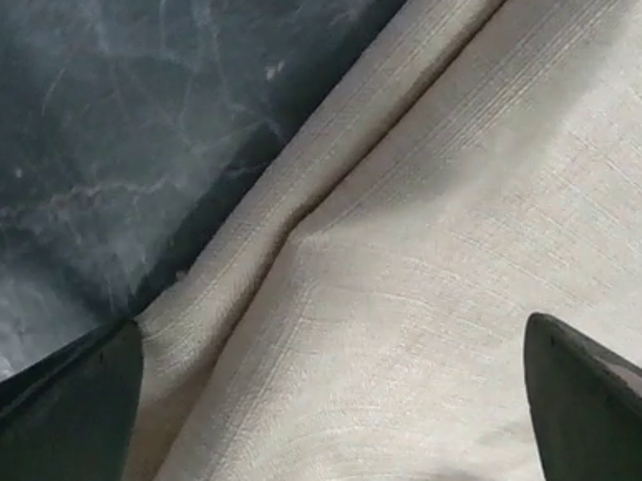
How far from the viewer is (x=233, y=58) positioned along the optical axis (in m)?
0.12

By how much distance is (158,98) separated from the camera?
0.12 meters

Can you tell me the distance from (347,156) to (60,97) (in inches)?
2.13

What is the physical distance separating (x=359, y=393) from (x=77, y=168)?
0.10 meters

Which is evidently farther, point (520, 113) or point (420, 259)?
point (420, 259)

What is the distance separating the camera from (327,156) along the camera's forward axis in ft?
0.46

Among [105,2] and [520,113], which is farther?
[520,113]

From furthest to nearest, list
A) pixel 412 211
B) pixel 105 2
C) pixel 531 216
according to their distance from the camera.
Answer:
1. pixel 531 216
2. pixel 412 211
3. pixel 105 2

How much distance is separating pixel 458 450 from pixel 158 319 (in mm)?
131

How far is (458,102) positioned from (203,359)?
0.08m

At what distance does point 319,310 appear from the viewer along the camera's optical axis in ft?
0.52

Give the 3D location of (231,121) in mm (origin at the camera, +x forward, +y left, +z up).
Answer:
(131, 16, 21)

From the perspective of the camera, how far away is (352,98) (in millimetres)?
135

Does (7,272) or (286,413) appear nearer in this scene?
(7,272)

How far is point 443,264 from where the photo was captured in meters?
0.17

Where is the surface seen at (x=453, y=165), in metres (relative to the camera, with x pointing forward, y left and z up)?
(0.148, -0.027, 0.016)

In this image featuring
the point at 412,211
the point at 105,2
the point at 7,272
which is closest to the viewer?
the point at 105,2

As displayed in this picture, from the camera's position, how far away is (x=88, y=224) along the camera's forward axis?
132mm

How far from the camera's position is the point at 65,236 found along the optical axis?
0.431 ft

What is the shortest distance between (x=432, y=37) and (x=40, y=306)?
0.09 metres

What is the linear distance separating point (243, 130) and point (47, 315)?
5.3cm

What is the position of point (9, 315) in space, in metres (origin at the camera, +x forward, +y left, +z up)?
(0.138, 0.059, -0.014)

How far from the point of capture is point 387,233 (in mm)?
155
